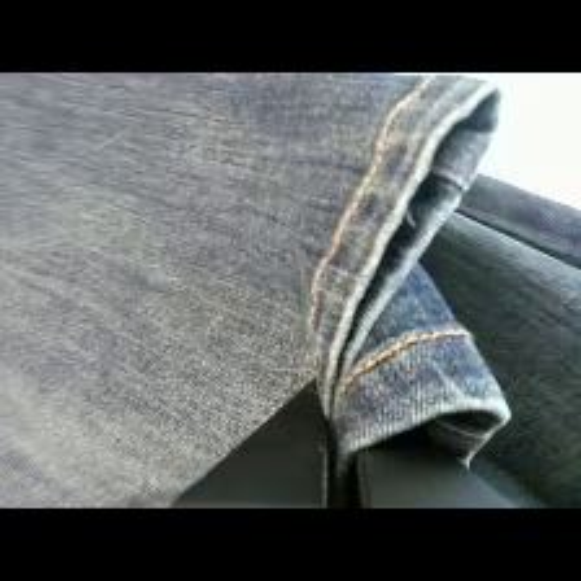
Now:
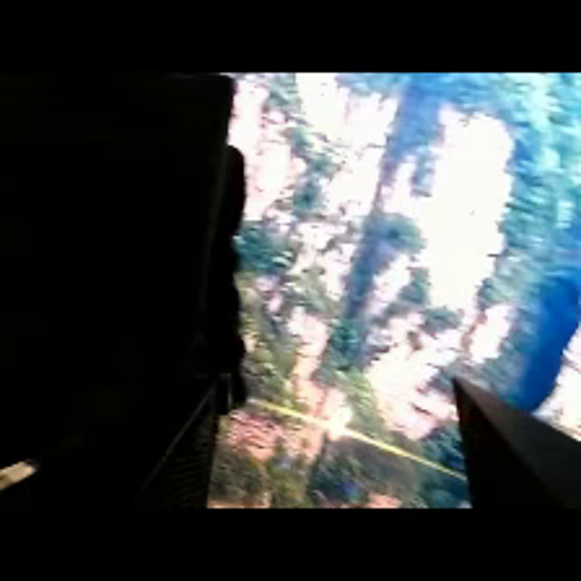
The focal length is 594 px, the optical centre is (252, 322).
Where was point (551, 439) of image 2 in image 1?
on the gripper
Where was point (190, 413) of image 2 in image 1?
on the gripper
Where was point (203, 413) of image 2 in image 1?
on the gripper
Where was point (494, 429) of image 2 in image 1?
on the gripper
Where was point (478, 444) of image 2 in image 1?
on the gripper
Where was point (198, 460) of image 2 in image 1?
on the gripper
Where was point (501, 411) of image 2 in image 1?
on the gripper
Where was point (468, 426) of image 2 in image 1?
on the gripper
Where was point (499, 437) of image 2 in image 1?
on the gripper
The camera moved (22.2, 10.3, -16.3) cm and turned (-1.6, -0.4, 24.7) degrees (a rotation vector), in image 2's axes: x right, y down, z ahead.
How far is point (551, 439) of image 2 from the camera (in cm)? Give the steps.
Match in image 1: it moves with the camera, so can't triangulate
Depth by eye ≈ 12.3 cm
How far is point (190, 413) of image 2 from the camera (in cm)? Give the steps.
Match in image 1: it moves with the camera, so can't triangulate
Depth by eye ≈ 13.9 cm
